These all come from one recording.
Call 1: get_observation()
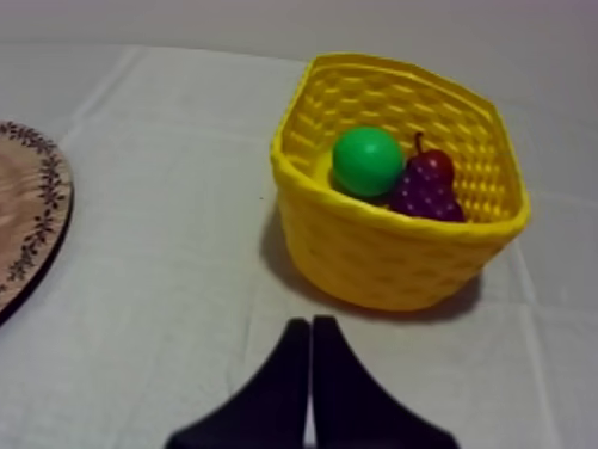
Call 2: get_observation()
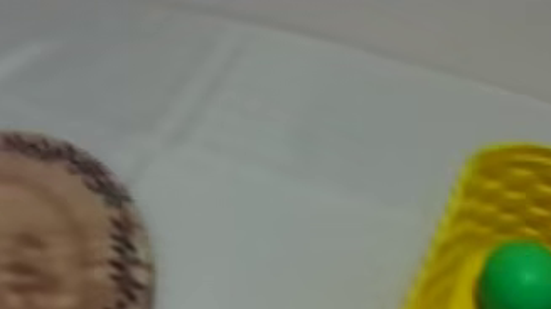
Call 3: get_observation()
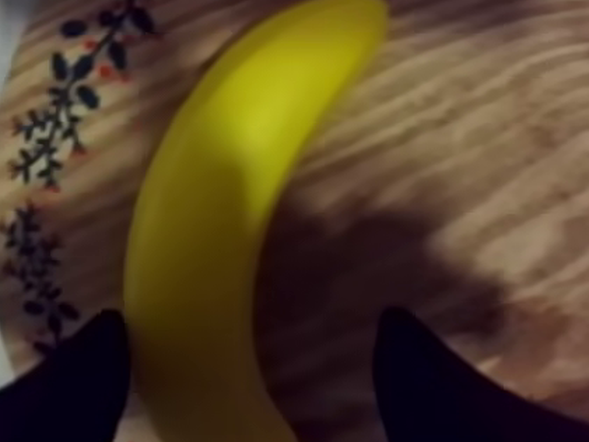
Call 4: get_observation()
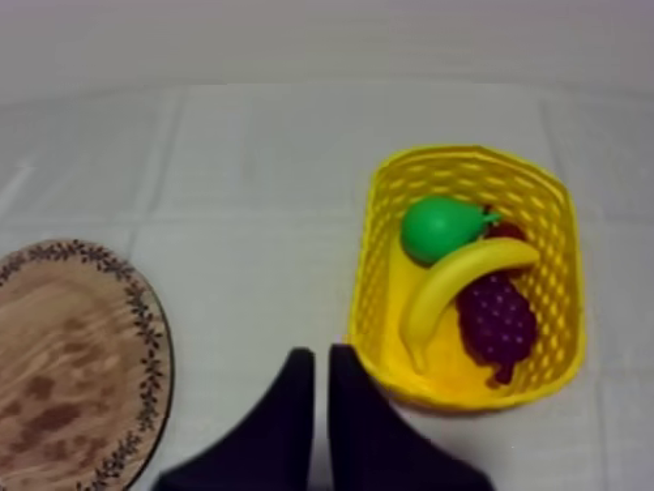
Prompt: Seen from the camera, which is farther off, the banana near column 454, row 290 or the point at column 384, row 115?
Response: point at column 384, row 115

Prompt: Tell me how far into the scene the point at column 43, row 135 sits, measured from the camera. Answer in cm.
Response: 60.5

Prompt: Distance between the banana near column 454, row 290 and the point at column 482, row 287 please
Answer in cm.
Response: 2.8

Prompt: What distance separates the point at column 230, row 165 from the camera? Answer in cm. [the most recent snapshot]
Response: 55.9

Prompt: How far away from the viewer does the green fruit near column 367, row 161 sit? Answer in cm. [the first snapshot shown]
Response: 39.3

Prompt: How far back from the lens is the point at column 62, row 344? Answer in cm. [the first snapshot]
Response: 28.1

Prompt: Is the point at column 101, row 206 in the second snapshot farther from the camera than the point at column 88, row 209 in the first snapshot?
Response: Yes.

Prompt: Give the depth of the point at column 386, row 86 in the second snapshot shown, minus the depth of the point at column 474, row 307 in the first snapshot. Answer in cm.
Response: 27.7

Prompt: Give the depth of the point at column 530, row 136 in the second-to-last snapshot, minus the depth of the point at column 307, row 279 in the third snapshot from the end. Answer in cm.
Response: -34.1

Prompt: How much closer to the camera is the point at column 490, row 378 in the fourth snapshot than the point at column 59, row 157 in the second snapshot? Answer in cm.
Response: 11.9

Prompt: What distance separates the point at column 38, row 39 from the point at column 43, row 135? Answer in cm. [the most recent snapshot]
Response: 13.3

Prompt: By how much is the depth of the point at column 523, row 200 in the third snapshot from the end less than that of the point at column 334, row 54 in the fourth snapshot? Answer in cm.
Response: 13.6

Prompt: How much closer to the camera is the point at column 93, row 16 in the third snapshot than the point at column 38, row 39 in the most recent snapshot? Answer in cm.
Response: 43.9

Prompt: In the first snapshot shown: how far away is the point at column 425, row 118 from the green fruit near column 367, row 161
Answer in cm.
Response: 9.4

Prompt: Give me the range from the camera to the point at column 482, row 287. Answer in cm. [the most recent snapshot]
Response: 42.2

